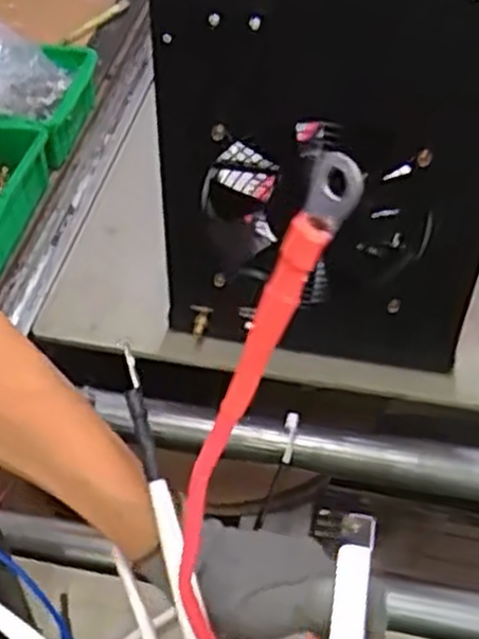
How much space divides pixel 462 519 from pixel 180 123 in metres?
0.797

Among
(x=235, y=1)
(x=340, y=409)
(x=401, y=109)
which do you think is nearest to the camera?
(x=235, y=1)

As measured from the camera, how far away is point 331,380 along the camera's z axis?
0.857 m

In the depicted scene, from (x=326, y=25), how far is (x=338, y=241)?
223 mm

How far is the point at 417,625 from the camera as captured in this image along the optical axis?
2.322ft

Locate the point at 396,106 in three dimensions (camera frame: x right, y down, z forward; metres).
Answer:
(0.122, -0.166, 0.665)

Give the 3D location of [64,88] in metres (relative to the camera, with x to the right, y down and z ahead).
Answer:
(-0.217, -0.285, 1.042)

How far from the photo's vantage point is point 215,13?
59.2cm

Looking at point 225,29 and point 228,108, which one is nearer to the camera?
point 225,29

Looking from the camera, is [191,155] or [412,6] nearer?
[412,6]

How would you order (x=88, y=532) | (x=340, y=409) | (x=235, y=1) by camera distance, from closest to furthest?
(x=235, y=1) → (x=88, y=532) → (x=340, y=409)

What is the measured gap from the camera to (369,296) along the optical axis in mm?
823

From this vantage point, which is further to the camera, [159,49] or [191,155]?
[191,155]

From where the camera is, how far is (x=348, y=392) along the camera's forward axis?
86.1cm

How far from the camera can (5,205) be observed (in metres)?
0.989

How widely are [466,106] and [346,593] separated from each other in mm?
396

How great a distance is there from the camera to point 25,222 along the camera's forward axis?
0.978m

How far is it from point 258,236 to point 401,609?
357 mm

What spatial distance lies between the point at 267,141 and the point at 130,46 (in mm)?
586

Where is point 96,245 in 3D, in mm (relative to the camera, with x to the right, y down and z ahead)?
(-165, -86, 975)

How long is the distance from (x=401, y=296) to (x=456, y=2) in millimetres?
291

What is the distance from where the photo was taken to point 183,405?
0.842 m

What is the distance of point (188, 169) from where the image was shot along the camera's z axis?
0.733 m
